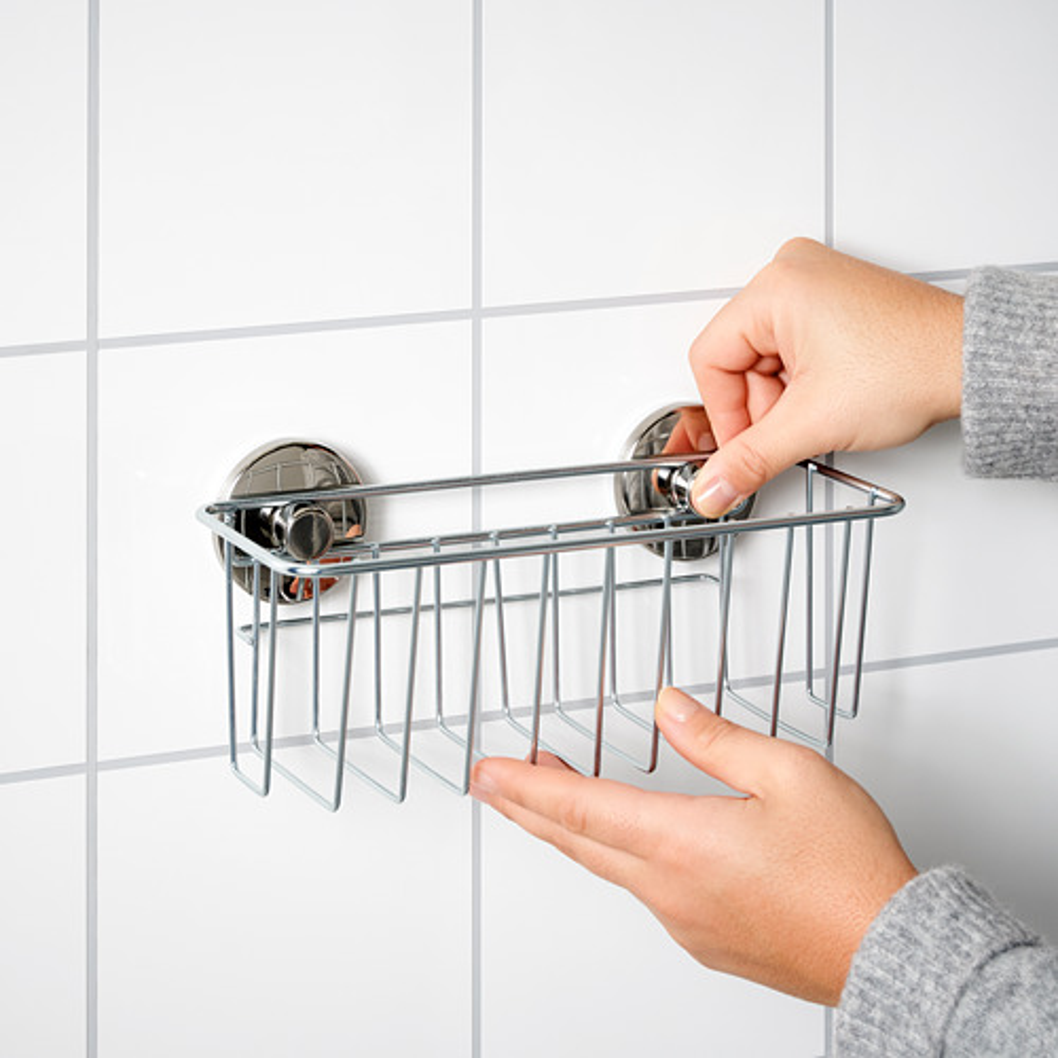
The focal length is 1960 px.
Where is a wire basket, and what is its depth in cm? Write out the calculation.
Position in the image: (536, 618)
Edges: (231, 650), (866, 587)
Apparent size = sqrt((866 - 231)^2 + (650 - 587)^2) = 638 px
Actual size ≈ 23.0 cm
Depth = focal length * actual size / apparent size = 1960 * 23.0 / 638 = 70.7 cm
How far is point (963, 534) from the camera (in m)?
0.789
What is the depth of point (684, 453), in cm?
71.3
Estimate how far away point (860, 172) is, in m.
0.743
